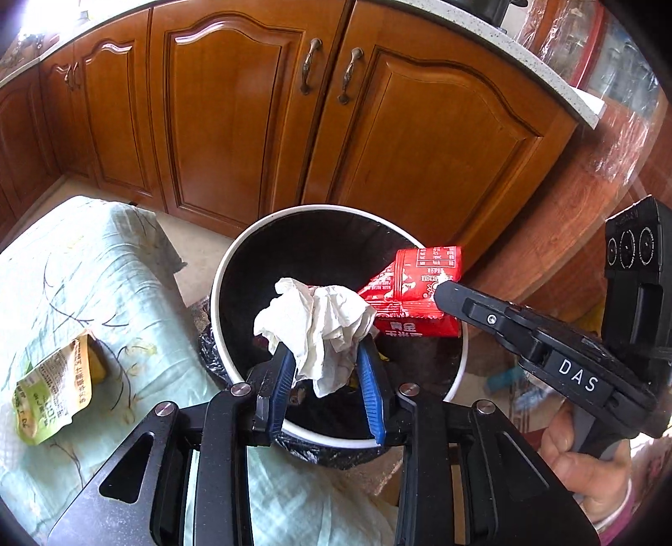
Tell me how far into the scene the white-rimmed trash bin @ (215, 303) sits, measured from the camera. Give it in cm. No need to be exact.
Close to 15 centimetres.

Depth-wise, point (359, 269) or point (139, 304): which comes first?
Point (139, 304) is in front.

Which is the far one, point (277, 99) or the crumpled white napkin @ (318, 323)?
My answer is point (277, 99).

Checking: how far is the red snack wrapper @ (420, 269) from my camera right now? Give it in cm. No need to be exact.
Around 16 centimetres.

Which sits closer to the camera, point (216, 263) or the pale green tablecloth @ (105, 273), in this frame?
Pretty sure it's the pale green tablecloth @ (105, 273).

